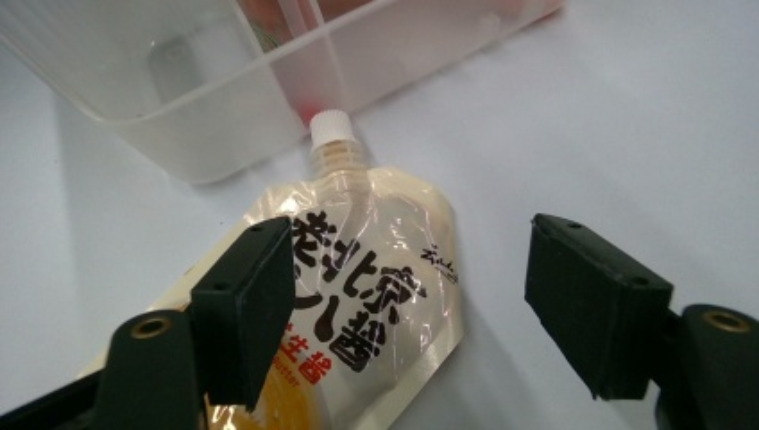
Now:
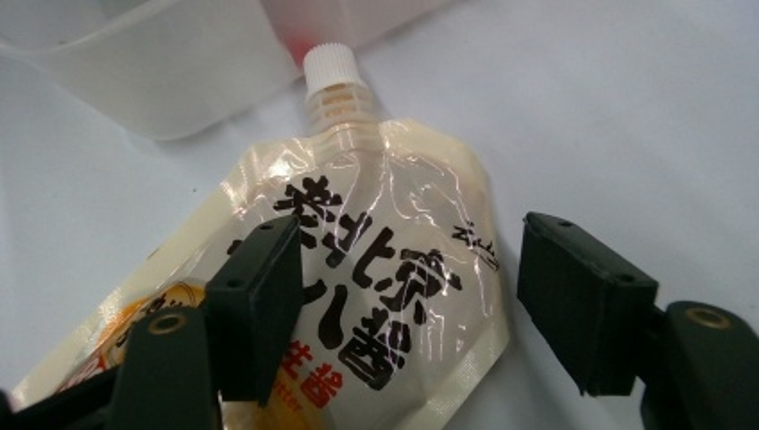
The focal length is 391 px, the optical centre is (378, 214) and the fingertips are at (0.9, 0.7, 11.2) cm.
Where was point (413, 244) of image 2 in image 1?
[390, 263]
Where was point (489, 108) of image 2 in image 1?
[457, 158]
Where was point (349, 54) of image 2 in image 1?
[346, 117]
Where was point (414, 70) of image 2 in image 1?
[398, 128]
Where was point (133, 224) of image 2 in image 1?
[171, 250]
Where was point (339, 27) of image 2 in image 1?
[338, 96]
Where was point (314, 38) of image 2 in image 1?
[318, 105]
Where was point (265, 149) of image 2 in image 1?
[278, 190]
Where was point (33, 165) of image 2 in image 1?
[95, 203]
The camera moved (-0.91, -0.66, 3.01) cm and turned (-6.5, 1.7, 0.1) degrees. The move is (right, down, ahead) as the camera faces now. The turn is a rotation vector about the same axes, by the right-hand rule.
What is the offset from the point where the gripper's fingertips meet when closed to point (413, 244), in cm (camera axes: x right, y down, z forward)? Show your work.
Match in image 1: (390, 263)
Lens distortion: small
With the camera's turn undone = (390, 263) rotated by (6.5, -1.7, -0.1) degrees = (378, 218)
Shift in x = 378 - 413 = -35 px
Pixels from centre = 378 - 378 = 0 px
Depth = (focal length * move right - pixels from centre * move ahead) / shift = (391 * (-0.91) - 0 * 3.01) / (-35) = (-355.81 - 0) / (-35) = -355.81 / (-35) = 10.2 cm
Right of the camera = (x - centre x) * depth / focal length = (413 - 378) * 10.2 / 391 = 0.9 cm
Down from the camera = (y - centre y) * depth / focal length = (244 - 214) * 10.2 / 391 = 0.8 cm
From the fingertips = (right, down, depth) - fingertips = (0.9, 0.8, 10.2) - (0.9, 0.7, 11.2) = (0.0, 0.1, -1.0) cm
If I closed now, would that point be between the fingertips? yes
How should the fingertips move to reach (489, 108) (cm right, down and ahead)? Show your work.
Match in image 1: (457, 158)
Lens distortion: small
With the camera's turn undone = (457, 158) rotated by (6.5, -1.7, -0.1) degrees = (447, 112)
Shift in x = 447 - 489 = -42 px
Pixels from centre = 447 - 378 = 69 px
Depth = (focal length * move right - pixels from centre * move ahead) / shift = (391 * (-0.91) - 69 * 3.01) / (-42) = (-355.81 - 207.69) / (-42) = -563.5 / (-42) = 13.4 cm
Right of the camera = (x - centre x) * depth / focal length = (489 - 378) * 13.4 / 391 = 3.8 cm
Down from the camera = (y - centre y) * depth / focal length = (108 - 214) * 13.4 / 391 = -3.6 cm
From the fingertips = (right, down, depth) - fingertips = (3.8, -3.6, 13.4) - (0.9, 0.7, 11.2) = (2.9, -4.3, 2.2) cm
If I closed now, would that point be between the fingertips? no
